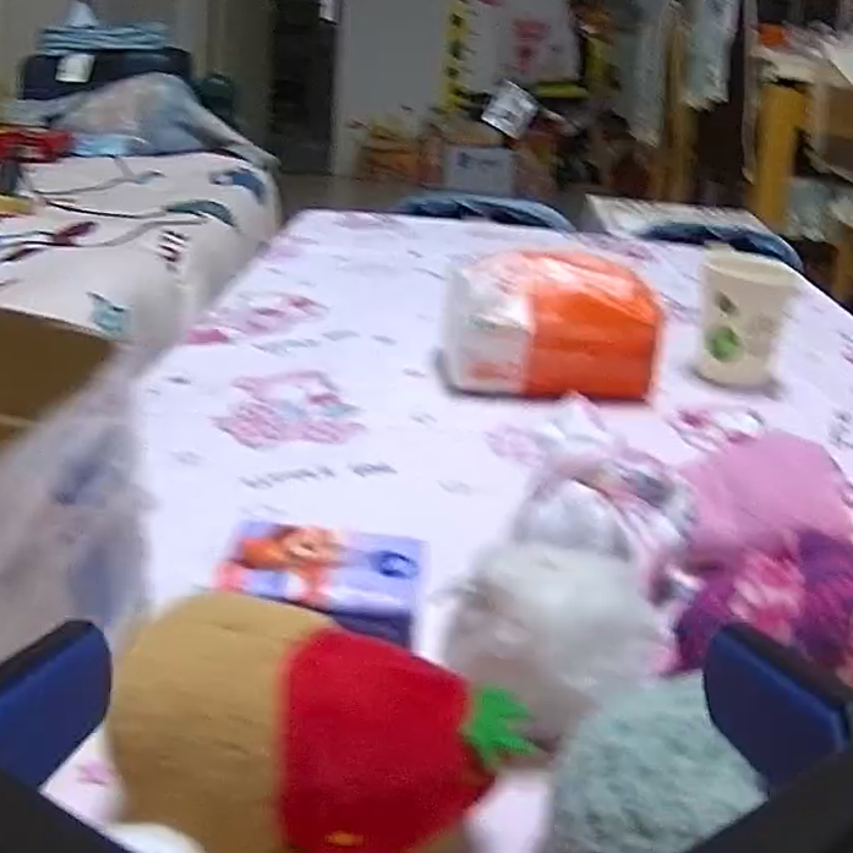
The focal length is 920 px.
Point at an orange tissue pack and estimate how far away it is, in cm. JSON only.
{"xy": [553, 324], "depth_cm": 49.2}
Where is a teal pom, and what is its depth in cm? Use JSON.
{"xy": [645, 777], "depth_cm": 18.6}
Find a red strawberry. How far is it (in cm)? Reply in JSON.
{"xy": [321, 741], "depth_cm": 18.3}
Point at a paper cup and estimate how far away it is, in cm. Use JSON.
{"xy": [743, 318], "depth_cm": 53.3}
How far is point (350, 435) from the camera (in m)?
0.447
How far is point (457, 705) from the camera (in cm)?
20.0
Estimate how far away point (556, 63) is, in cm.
375.6
